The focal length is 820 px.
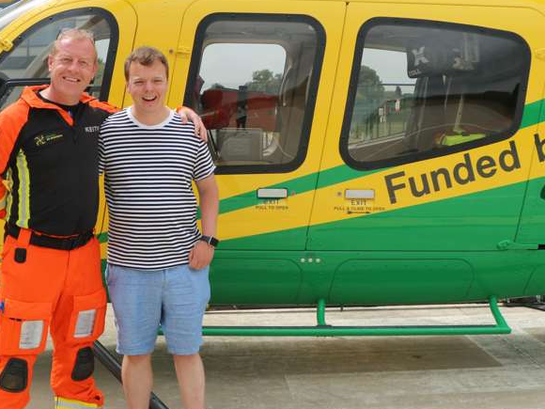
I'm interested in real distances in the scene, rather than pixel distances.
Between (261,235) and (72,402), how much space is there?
4.60 feet

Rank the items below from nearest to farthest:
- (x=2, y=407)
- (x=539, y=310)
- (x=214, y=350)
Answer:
(x=2, y=407) → (x=214, y=350) → (x=539, y=310)

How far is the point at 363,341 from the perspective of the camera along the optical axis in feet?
20.6

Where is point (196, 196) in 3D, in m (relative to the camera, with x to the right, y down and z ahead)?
(-0.43, -0.05, 4.61)

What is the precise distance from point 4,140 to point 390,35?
7.65ft

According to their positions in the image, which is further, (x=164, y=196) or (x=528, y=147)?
(x=528, y=147)

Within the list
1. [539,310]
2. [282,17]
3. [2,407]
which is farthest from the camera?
[539,310]

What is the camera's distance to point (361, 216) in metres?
4.76

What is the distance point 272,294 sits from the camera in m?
4.95

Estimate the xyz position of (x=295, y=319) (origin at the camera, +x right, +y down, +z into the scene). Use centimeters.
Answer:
(19, 96, 700)

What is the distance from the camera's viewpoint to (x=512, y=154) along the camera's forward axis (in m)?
4.85

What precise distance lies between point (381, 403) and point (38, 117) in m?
2.63

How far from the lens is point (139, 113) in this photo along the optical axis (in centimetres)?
371

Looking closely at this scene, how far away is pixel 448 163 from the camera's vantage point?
189 inches

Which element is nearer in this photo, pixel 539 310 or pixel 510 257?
pixel 510 257

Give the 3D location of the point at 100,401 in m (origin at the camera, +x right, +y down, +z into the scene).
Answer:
(-0.84, 0.96, 4.02)

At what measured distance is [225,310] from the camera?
531 centimetres

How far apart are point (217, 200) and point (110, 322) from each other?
315cm

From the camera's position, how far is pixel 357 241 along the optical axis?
4.81 meters

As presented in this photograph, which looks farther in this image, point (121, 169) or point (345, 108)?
point (345, 108)

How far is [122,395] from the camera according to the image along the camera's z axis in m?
5.05

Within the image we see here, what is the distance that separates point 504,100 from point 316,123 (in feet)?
3.72

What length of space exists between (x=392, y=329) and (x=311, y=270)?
596 millimetres
